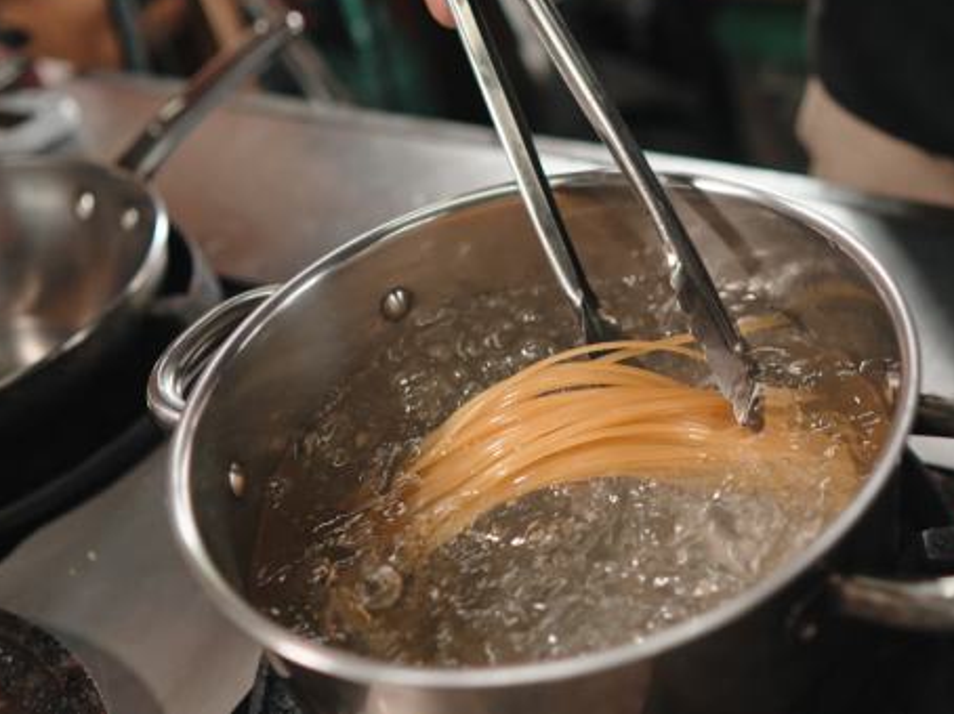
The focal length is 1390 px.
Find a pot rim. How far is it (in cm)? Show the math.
Pixel: (576, 662)
Edges: (185, 555), (917, 366)
Size in the image = √((917 − 185)² + (555 − 366)²) = 756 px
True size ≈ 24.2 cm
Distance = focal length × true size ÷ size in the image = 1390 × 24.2 ÷ 756 = 44.5 cm
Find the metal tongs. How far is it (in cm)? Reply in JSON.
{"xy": [623, 152], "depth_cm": 56.2}
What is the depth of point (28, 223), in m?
0.811
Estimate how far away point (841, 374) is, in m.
0.595
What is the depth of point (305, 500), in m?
0.586
